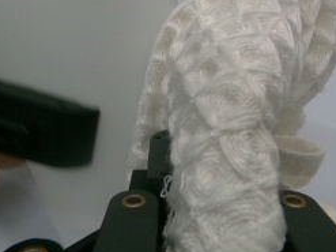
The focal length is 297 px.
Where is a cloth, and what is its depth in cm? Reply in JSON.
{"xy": [231, 153], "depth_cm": 6.4}
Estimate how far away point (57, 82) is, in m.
0.11
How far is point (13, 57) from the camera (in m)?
0.10
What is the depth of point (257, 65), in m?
0.07
